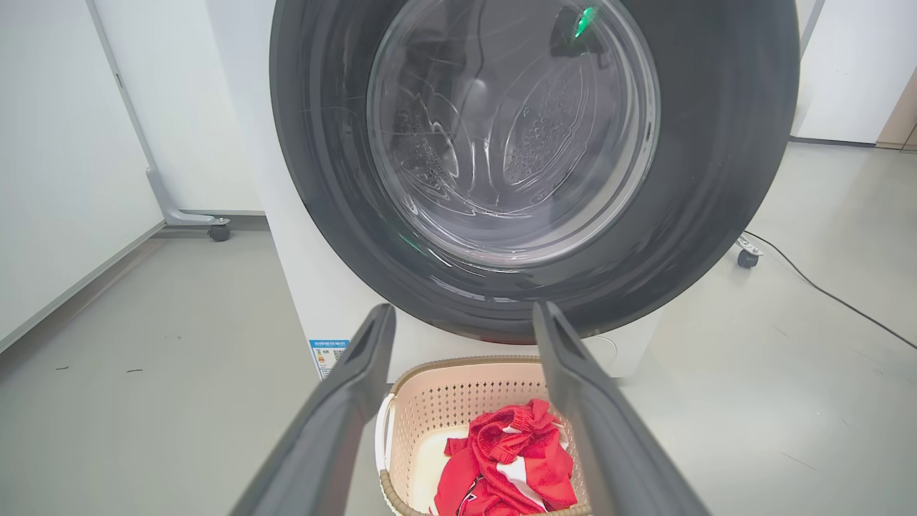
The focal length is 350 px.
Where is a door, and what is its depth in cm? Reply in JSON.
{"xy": [322, 179], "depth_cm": 38.5}
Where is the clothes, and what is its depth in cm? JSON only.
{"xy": [516, 459], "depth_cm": 40.4}
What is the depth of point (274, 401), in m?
0.587
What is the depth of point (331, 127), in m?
0.366
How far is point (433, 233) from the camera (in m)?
0.456
